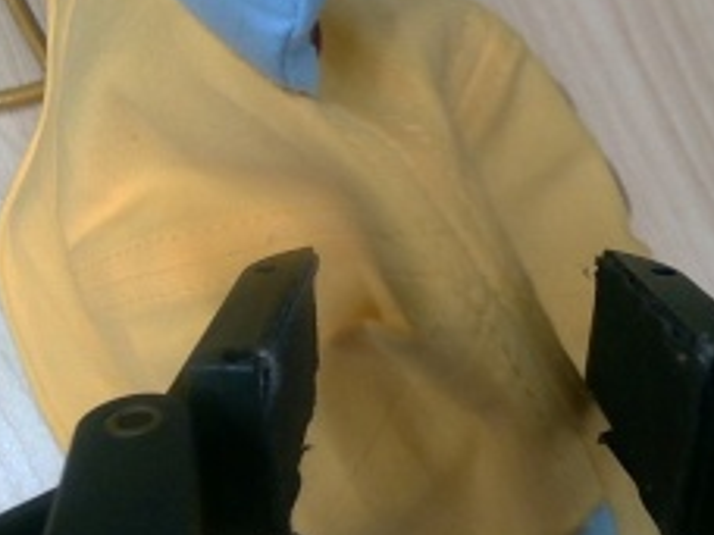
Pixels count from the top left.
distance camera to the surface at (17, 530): 6.7 centimeters
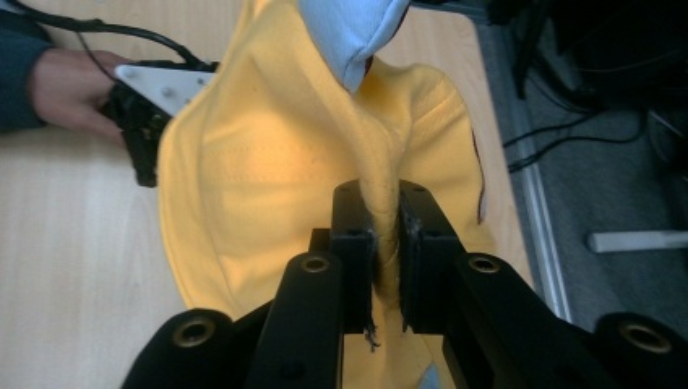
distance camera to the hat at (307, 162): 14.6 centimeters
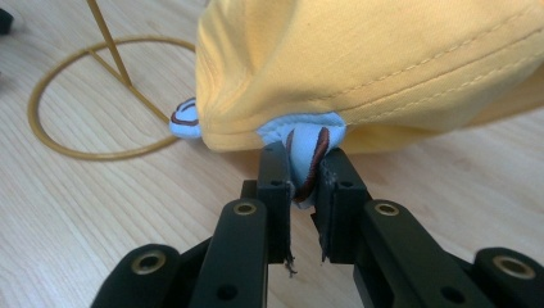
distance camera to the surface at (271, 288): 16.1 centimeters
